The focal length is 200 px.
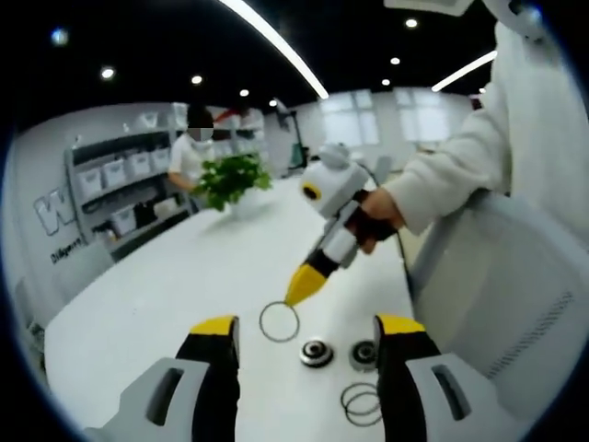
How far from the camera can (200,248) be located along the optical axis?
64.2 cm

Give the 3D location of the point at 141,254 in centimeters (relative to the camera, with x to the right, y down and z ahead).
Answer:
(-77.3, 13.8, 70.0)

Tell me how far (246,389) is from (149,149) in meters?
3.04

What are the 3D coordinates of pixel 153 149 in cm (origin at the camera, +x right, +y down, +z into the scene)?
(-211.8, -108.8, 203.5)

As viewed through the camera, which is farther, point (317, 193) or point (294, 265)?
point (294, 265)

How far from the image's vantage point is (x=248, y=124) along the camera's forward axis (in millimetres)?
3868

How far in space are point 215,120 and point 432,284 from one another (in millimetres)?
4275

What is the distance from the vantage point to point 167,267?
533 mm

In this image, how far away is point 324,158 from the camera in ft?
0.73

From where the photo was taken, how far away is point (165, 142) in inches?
83.87

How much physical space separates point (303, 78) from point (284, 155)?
7.103 feet

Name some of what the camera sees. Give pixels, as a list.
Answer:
- held ring [263,324]

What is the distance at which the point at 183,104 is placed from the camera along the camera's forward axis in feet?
7.00

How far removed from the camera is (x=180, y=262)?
550 mm

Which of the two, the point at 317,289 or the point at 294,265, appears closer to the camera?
the point at 317,289

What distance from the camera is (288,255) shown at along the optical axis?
488 mm

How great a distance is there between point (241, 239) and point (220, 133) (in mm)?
3268

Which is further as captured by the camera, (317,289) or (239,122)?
(239,122)
